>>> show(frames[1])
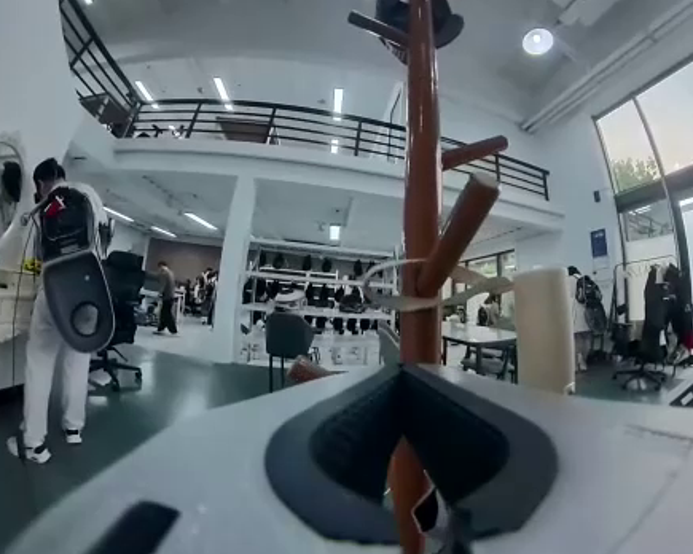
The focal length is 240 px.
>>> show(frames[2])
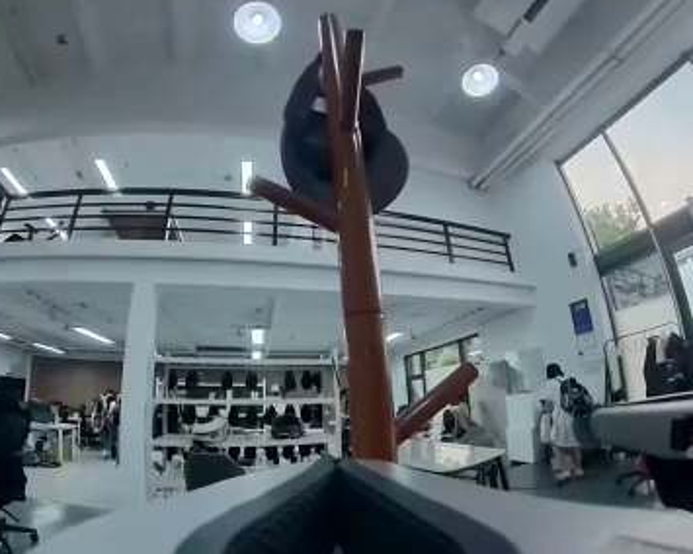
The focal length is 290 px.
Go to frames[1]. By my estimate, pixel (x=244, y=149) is 293 cm from the camera.
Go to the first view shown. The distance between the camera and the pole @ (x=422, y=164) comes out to 18 cm.
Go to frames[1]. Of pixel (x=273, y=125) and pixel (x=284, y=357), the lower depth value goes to pixel (x=284, y=357).
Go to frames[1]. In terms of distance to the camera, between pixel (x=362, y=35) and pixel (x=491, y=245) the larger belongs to pixel (x=491, y=245).
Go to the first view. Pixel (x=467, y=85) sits 330 cm from the camera.
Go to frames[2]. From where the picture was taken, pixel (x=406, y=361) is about 652 cm away.
